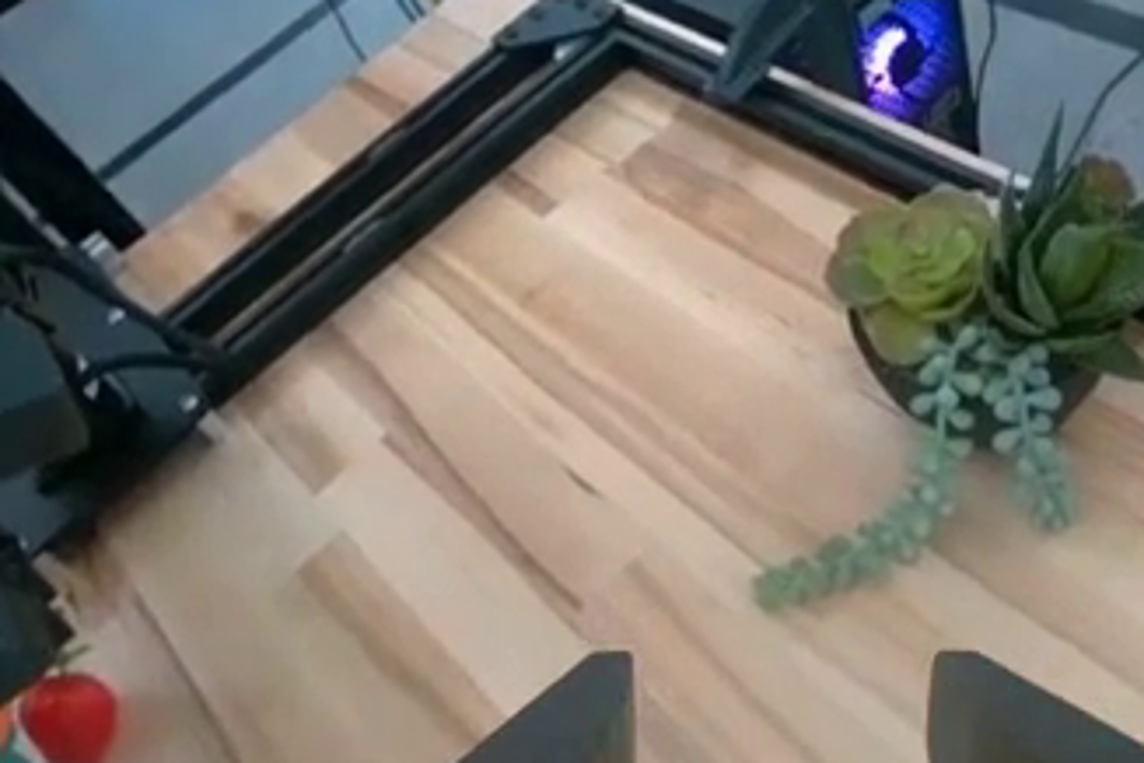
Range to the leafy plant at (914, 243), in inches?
16.3 inches

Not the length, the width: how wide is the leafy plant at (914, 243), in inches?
2.4 inches

